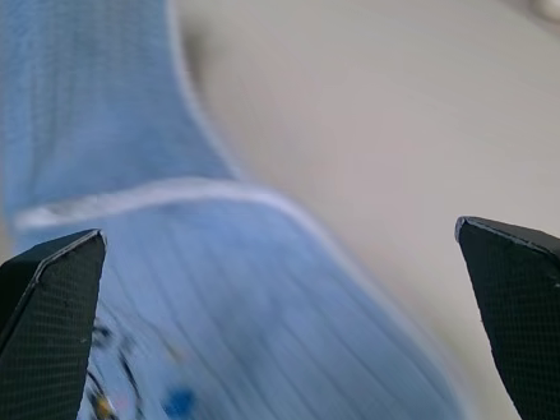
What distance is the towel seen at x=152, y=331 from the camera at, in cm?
18.4 cm

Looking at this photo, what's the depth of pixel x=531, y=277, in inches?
3.2 in

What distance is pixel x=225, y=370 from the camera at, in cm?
18.0 cm

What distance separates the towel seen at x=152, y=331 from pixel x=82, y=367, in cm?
10.1 cm

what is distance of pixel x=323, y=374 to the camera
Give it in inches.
7.4 in

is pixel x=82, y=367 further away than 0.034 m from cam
Yes

